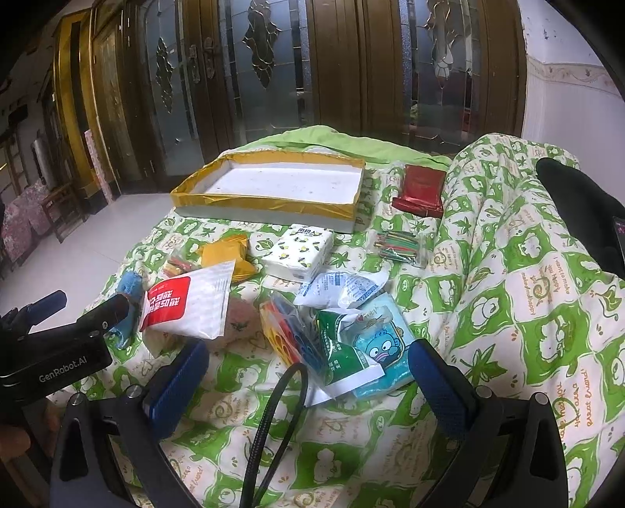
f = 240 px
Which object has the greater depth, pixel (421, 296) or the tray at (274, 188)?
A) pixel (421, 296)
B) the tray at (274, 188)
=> B)
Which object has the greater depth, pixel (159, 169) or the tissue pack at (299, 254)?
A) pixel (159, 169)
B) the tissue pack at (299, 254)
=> A)
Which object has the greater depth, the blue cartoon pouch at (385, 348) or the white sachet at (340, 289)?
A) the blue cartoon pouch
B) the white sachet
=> B)
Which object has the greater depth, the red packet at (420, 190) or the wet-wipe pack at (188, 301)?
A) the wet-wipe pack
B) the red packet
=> B)
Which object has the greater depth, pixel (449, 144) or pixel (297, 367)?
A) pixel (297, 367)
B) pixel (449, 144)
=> B)
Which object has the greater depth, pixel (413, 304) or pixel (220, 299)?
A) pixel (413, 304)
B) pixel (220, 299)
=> A)
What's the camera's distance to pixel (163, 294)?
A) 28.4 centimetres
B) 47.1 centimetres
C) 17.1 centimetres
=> C)
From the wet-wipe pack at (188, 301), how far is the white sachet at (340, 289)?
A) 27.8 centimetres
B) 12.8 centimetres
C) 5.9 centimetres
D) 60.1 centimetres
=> B)
